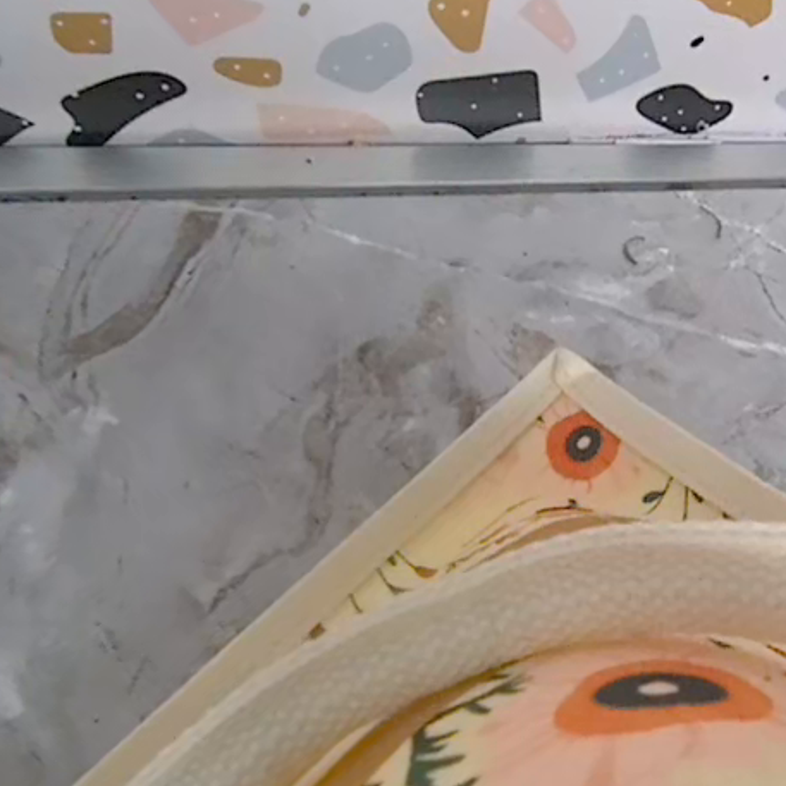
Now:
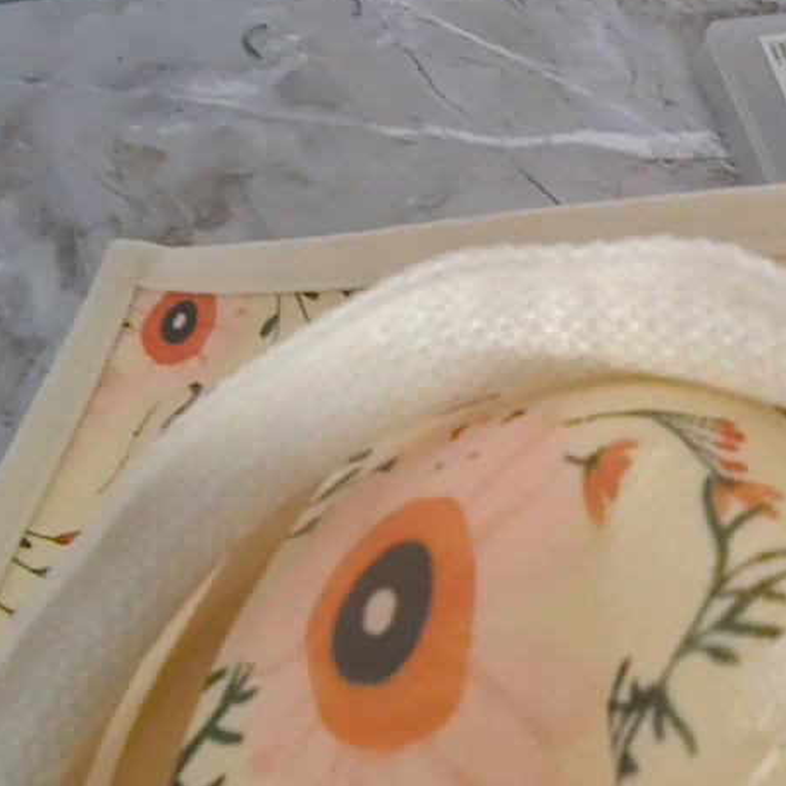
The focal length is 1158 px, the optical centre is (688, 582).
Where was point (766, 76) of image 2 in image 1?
out of view
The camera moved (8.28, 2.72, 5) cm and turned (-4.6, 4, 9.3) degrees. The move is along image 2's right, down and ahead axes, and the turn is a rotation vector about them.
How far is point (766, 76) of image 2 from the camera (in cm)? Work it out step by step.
Match in image 1: out of view, so can't triangulate
Depth by eye ~ 48.9 cm
